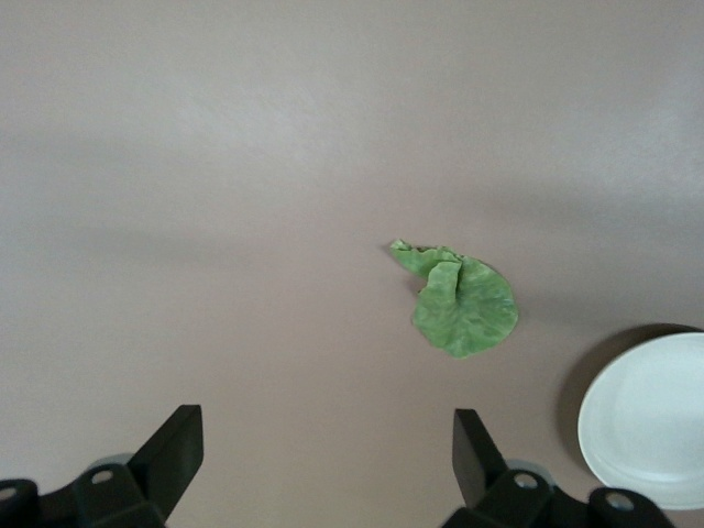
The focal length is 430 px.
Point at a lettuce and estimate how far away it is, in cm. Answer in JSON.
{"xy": [461, 303], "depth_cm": 44.1}
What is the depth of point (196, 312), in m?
0.49
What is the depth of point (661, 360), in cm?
42.9
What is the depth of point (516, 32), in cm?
38.1
